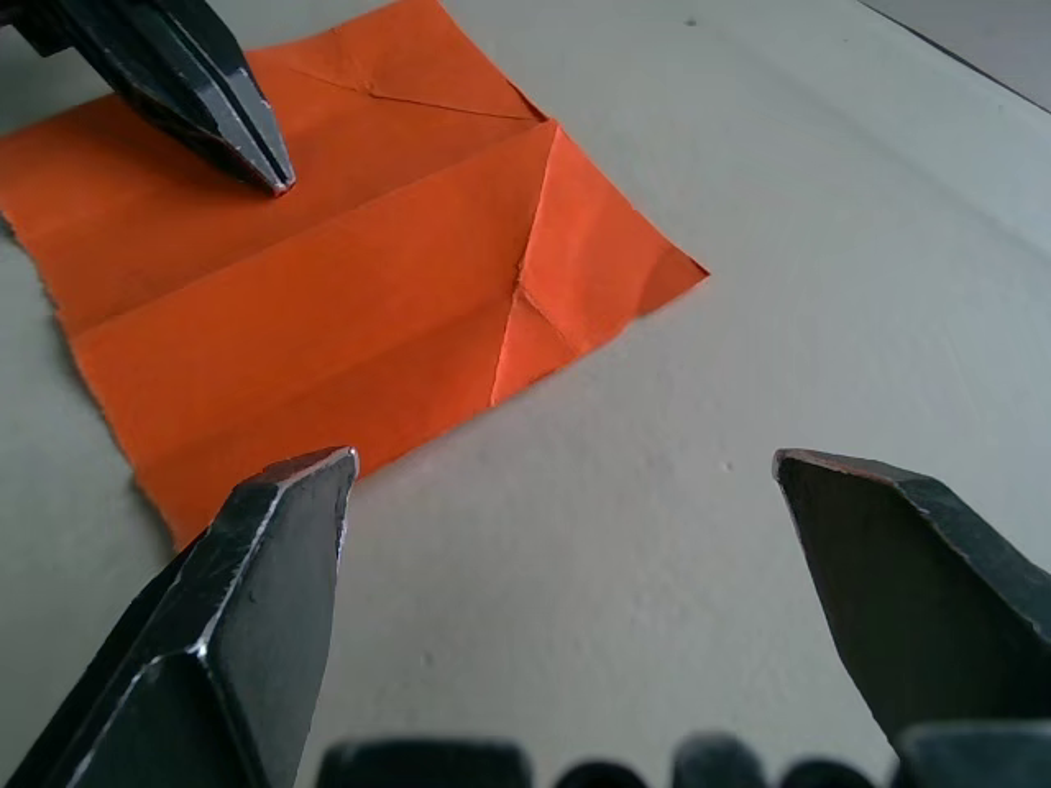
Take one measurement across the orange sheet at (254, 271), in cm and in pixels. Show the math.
Real size ≈ 14.1 cm
Endpoints: (76, 360), (553, 122)
Size in the image = √((553 - 76)² + (360 - 122)²) = 533 px
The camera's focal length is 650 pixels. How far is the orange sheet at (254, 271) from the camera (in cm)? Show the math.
Distance from the camera = focal length · real size / size in the image = 650 · 14.1 / 533 = 17.2 cm
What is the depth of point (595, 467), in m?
0.142
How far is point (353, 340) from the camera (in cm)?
15.6
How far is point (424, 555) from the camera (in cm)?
12.9
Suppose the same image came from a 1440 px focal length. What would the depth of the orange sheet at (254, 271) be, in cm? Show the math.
Distance from the camera = focal length · real size / size in the image = 1440 · 14.1 / 533 = 38.1 cm
